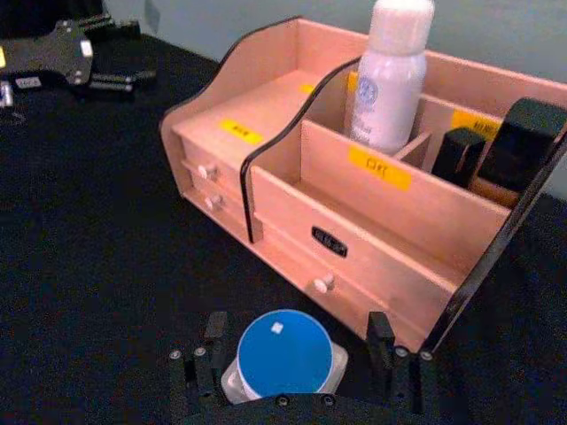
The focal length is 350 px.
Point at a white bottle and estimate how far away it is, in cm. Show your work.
Position in the image: (390, 80)
Edge pixels: (358, 66), (423, 79)
Apparent span = √((423 − 358)² + (79 − 66)²) = 66 px
Physical span ≈ 4.3 cm
Depth = focal length × physical span ÷ apparent span = 350 × 4.3 ÷ 66 = 22.8 cm
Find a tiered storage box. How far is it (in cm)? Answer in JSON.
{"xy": [292, 222], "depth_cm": 25.6}
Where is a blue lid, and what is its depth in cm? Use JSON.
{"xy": [283, 355], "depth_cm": 19.3}
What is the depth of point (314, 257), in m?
0.261
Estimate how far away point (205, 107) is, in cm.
33.8
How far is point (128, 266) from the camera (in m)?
0.312
